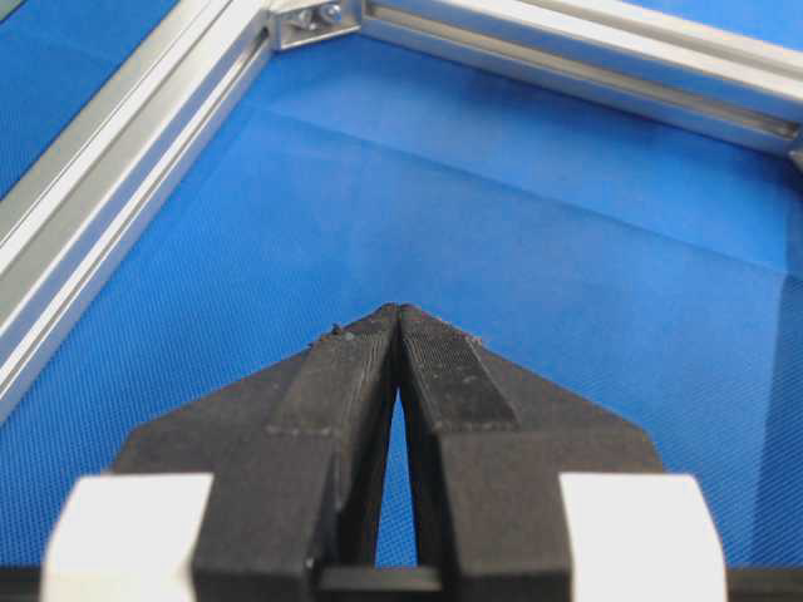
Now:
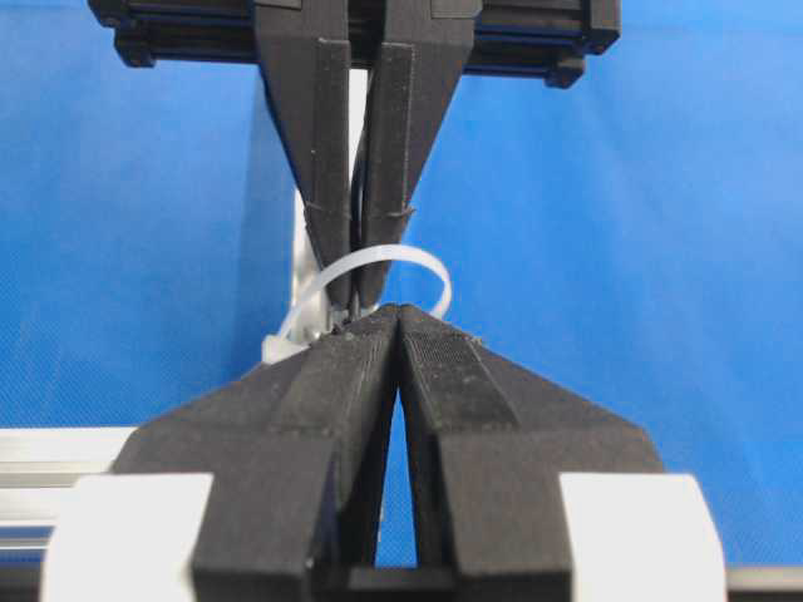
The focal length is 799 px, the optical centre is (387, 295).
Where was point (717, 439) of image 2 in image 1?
out of view
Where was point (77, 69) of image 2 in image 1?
[533, 296]
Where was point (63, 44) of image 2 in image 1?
[519, 248]
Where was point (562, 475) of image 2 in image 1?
on the gripper
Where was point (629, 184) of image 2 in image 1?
out of view
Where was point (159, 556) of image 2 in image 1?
on the gripper
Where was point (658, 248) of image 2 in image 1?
out of view
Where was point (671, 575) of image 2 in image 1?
on the gripper
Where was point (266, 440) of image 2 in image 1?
on the gripper
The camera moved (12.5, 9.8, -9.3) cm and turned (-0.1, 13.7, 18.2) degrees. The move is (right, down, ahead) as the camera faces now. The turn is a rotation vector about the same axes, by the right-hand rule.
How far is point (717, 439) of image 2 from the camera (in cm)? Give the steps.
Match in image 1: out of view, so can't triangulate
Depth: about 27.6 cm
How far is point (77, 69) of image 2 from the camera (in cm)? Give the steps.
Match in image 1: (533, 296)
Lens distortion: small
Without the rotation = (533, 296) rotated by (0.1, -13.7, -18.2) degrees = (336, 280)
Disparity in x = 336 - 77 = 259 px
Pixels from centre = 336 - 387 = -51 px
Depth = (focal length * move right - pixels from centre * move ahead) / disparity = (799 * 12.5 - (-51) * (-9.3)) / 259 = (9987.5 - 474.3) / 259 = 9513.2 / 259 = 36.7 cm
